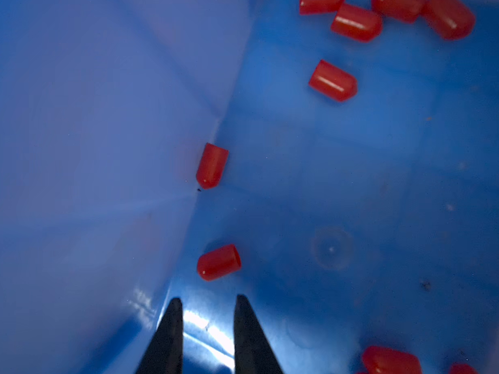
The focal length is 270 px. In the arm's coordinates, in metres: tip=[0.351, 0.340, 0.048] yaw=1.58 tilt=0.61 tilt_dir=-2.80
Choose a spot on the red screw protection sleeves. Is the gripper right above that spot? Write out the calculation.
Red screw protection sleeves: at (220, 262)
Going straight down, the gripper lands at: (227, 281)
Gap right in the picture ≈ -0.002 m
Gap up in the picture ≈ 0.010 m
Picture right, in the arm's axes = (cos(yaw), sin(yaw)) = (cos(1.58), sin(1.58)) = (-0.009, 1.000)
Picture up, in the arm's axes = (-sin(yaw), cos(yaw)) = (-1.000, -0.009)
Move = gap right × picture right + gap up × picture up = -0.002 × (-0.009, 1.000) + 0.010 × (-1.000, -0.009) = (-0.010, -0.002) m
New position = tip + move = (0.351, 0.340) + (-0.010, -0.002) = (0.341, 0.338) m
Length of the move = √((-0.010)² + (-0.002)²) = 0.010 m
Lined up (within 0.02 m)? 0.010 < 0.02, so yes
